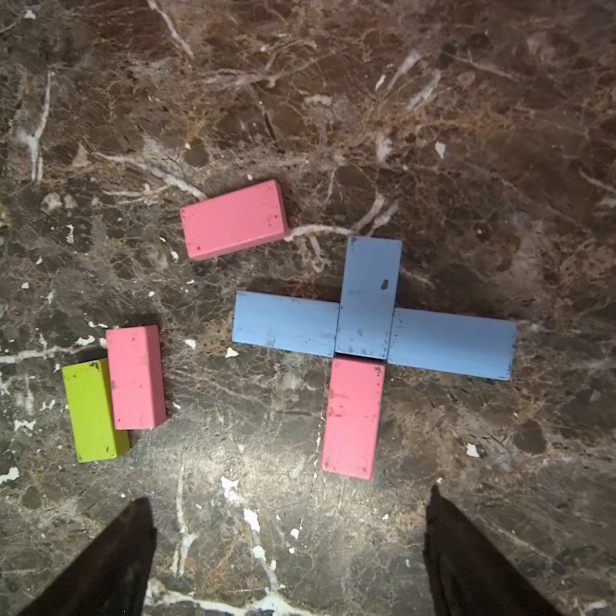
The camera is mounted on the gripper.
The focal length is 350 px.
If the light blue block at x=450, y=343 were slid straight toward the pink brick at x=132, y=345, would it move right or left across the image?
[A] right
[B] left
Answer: [B]
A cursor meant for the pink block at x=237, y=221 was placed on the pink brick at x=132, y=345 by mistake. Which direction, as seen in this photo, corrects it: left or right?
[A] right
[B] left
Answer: [A]
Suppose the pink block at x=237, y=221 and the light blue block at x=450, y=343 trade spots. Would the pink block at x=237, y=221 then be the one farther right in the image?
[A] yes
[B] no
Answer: [A]
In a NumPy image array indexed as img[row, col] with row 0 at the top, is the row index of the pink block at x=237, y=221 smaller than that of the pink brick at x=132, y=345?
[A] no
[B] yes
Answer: [B]
